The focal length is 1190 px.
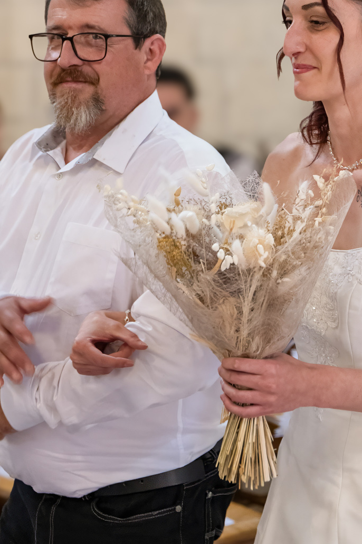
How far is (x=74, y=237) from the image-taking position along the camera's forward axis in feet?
6.44

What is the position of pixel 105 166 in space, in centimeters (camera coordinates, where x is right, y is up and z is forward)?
(-13, 18, 201)

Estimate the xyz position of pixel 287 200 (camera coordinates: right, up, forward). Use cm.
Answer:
(17, 11, 190)

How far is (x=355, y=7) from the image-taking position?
1895 mm

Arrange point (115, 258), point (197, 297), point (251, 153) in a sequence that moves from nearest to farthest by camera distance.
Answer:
point (197, 297) → point (115, 258) → point (251, 153)

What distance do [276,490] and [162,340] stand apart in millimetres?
428

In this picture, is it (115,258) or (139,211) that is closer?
(139,211)

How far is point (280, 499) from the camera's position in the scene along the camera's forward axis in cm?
206

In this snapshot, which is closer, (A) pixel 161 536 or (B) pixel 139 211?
(B) pixel 139 211

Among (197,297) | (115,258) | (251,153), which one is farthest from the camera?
(251,153)

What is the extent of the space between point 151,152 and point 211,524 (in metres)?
0.64

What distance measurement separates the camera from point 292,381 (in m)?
1.72

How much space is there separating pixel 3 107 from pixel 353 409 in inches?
161

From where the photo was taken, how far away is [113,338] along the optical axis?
1789 millimetres

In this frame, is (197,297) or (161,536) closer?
(197,297)

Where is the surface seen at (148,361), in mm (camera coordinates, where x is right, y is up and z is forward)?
(-50, -136, 1827)

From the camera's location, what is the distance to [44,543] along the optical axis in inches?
78.7

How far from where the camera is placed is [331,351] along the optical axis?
203 cm

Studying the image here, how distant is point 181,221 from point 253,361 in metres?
0.23

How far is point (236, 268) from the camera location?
63.0 inches

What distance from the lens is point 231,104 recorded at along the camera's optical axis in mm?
5668

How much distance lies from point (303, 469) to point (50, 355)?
0.47 m

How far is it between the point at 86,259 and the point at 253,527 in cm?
101
